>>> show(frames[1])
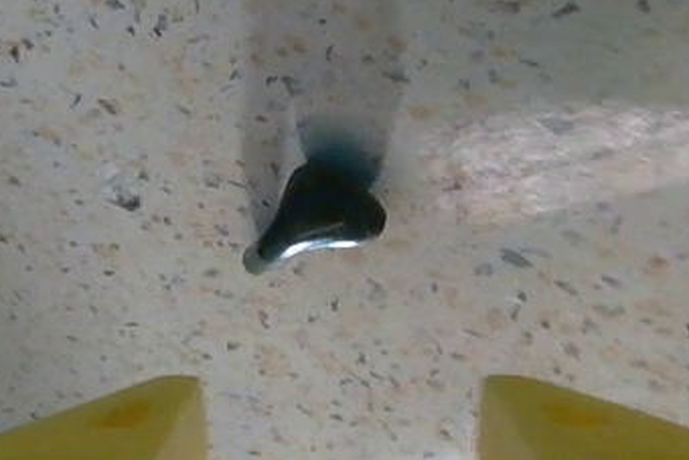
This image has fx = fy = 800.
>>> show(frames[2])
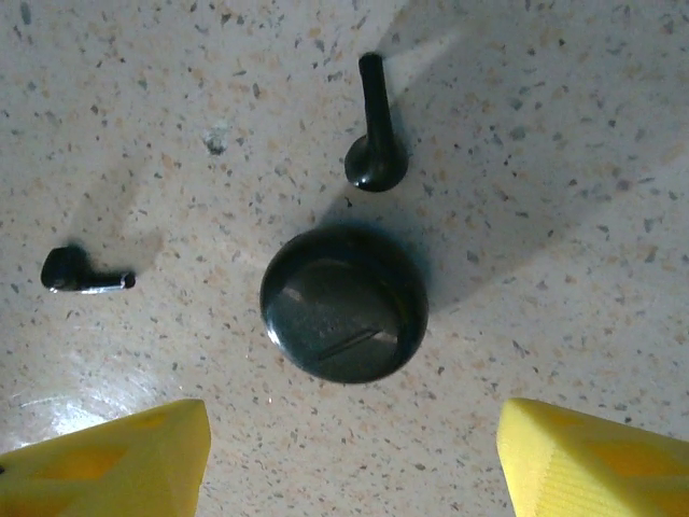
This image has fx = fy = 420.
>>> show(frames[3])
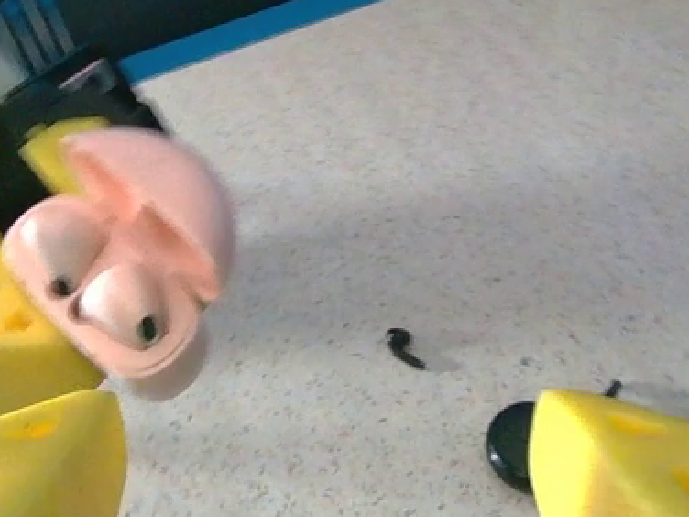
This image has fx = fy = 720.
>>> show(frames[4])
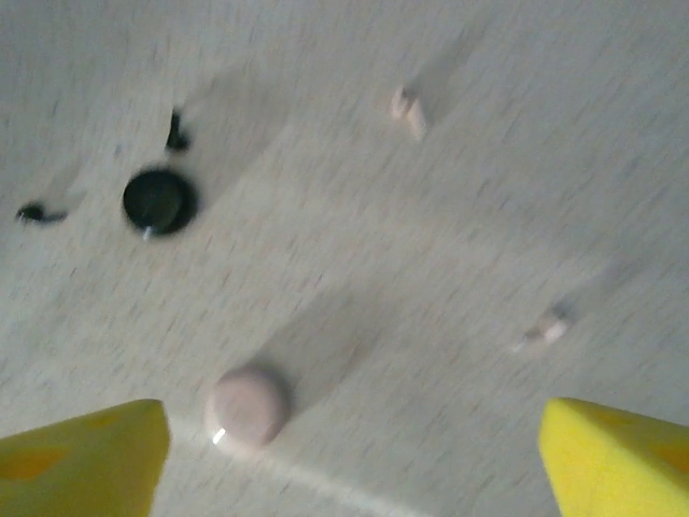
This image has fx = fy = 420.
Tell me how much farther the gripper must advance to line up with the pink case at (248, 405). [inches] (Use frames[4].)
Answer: 5 inches.
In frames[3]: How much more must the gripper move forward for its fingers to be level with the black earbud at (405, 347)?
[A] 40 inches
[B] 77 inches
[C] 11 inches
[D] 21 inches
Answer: C
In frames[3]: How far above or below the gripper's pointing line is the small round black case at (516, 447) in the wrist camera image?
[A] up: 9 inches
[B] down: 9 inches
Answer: B
